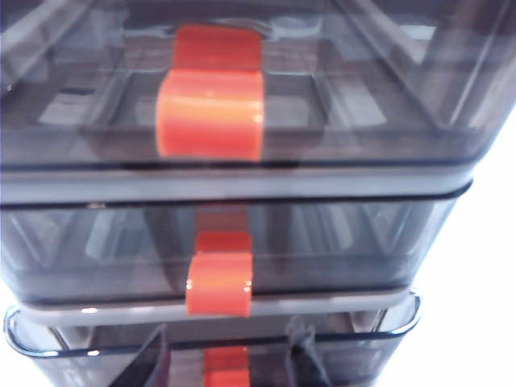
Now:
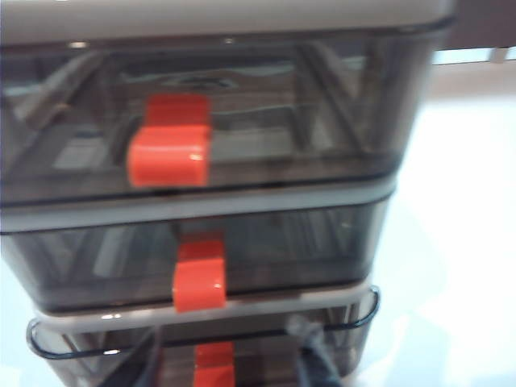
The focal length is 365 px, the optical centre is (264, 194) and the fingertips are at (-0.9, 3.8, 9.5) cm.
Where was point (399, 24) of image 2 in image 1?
out of view
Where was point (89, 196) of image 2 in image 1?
[87, 164]
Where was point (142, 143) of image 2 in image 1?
[173, 92]
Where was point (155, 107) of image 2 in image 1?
[186, 43]
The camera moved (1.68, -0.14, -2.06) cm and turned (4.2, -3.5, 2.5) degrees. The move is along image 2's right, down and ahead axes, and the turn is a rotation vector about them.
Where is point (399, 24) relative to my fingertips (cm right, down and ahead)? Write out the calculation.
In image 1: out of view, so can't triangulate
Estimated depth ≈ 8.8 cm
Right of the camera = (x − centre x) × depth / focal length = (399 − 264) × 8.8 / 365 = 3.3 cm
Down from the camera = (y − centre y) × depth / focal length = (24 − 194) × 8.8 / 365 = -4.1 cm
Offset = (right, down, depth) − fingertips = (3.3, -4.1, 8.8) − (-0.9, 3.8, 9.5) = (4.2, -7.9, -0.7) cm
Between the fingers? no
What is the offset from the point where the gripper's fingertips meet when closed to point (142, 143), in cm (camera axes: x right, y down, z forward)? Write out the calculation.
In image 1: (173, 92)
Lens distortion: small
Corrected for the turn = (173, 92) rotated by (-4.2, 3.5, -2.5) degrees = (194, 125)
Disparity in x = 194 − 142 = 52 px
Pixels from centre = 194 − 264 = -70 px
Depth = (focal length × move right − pixels from centre × move ahead) / disparity = (365 × 1.68 − (-70) × (-2.06)) / 52 = (613.2 − 144.2) / 52 = 469 / 52 = 9.0 cm
Right of the camera = (x − centre x) × depth / focal length = (142 − 264) × 9.0 / 365 = -3.0 cm
Down from the camera = (y − centre y) × depth / focal length = (143 − 194) × 9.0 / 365 = -1.3 cm
Offset = (right, down, depth) − fingertips = (-3.0, -1.3, 9.0) − (-0.9, 3.8, 9.5) = (-2.1, -5.1, -0.5) cm
Between the fingers? no
